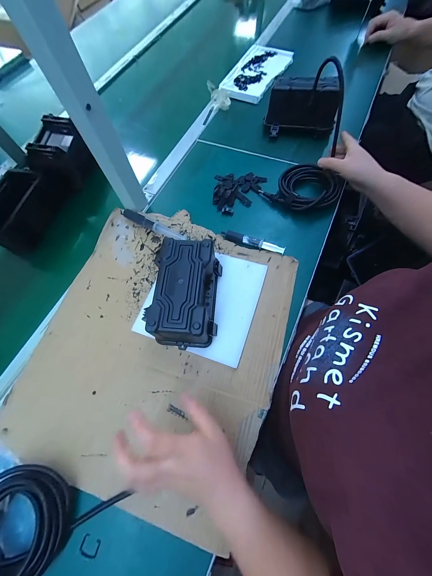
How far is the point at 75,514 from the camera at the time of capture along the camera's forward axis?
30.6 centimetres

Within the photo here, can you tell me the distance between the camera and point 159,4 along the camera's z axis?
3.396 feet

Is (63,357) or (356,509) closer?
(356,509)

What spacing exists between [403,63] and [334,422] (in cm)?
112.3

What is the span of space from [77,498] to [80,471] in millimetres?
31

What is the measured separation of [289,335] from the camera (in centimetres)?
38.4

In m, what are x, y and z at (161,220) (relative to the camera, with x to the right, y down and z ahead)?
(-0.123, -0.153, 0.491)

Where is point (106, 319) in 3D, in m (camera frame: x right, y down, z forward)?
(-0.210, 0.060, 0.417)

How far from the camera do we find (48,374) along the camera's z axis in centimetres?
38.6

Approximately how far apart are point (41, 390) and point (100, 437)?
5.39 inches

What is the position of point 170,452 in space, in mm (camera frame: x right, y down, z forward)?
(-48, 173, 229)

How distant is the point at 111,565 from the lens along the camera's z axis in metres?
0.291

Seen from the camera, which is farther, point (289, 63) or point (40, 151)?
point (289, 63)

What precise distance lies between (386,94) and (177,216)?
35.90 inches

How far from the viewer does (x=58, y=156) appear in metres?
0.494

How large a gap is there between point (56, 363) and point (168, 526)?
1.010 ft

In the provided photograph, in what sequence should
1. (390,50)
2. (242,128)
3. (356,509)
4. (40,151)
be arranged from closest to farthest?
(356,509), (40,151), (242,128), (390,50)

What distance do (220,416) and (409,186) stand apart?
0.508 m

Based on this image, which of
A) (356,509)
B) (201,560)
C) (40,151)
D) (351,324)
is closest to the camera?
(356,509)

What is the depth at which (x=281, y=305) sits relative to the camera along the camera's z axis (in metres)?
0.403

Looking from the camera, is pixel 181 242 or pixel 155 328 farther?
pixel 181 242

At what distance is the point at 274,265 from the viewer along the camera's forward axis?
1.420ft

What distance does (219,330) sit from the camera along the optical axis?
1.264 ft
